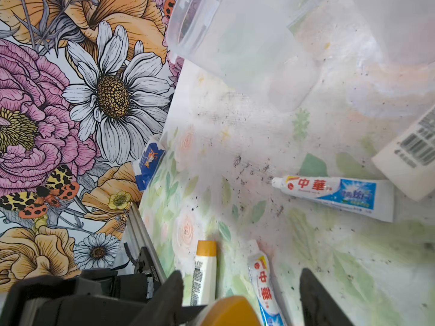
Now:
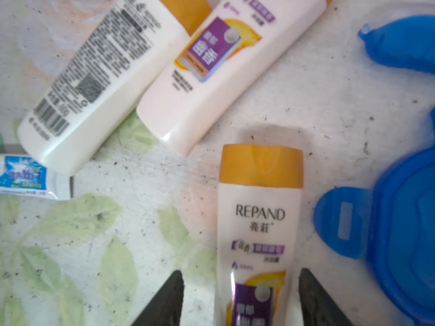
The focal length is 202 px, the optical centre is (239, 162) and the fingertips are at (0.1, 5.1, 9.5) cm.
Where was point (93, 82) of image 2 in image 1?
out of view
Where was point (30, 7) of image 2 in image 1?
[359, 73]
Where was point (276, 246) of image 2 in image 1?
out of view
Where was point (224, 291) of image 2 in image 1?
out of view
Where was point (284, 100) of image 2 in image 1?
out of view
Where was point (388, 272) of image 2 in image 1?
out of view
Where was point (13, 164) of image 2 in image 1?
[346, 185]
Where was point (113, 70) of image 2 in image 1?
out of view
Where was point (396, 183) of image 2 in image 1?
out of view
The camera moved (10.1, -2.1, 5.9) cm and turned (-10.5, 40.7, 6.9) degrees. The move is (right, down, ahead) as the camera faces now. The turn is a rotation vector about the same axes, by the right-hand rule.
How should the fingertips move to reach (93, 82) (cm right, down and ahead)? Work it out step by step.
Same point in image 1: out of view, so can't triangulate
Depth by eye ≈ 10.5 cm
Right of the camera ≈ -7.6 cm
Down from the camera ≈ -3.9 cm
From the fingertips = (right, down, depth) - fingertips = (-7.6, -3.9, 10.5) - (0.1, 5.1, 9.5) = (-7.7, -9.0, 1.0) cm
Between the fingers? no
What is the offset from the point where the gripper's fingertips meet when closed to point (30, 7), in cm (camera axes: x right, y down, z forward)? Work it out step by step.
Same point in image 1: (359, 73)
Lens distortion: small
Without the rotation = (359, 73) rotated by (10.5, -40.7, -6.9) degrees = (194, 33)
Parallax in x = 194 - 30 = 164 px
Pixels from centre = 194 - 239 = -45 px
Depth = (focal length · move right - pixels from centre · move ahead) / parallax = (202 · 10.1 - (-45) · 5.9) / 164 = (2040.2 - (-265.5)) / 164 = 2305.7 / 164 = 14.1 cm
Right of the camera ≈ -14.6 cm
Down from the camera ≈ -10.2 cm
From the fingertips = (right, down, depth) - fingertips = (-14.6, -10.2, 14.1) - (0.1, 5.1, 9.5) = (-14.7, -15.3, 4.6) cm
Between the fingers? no
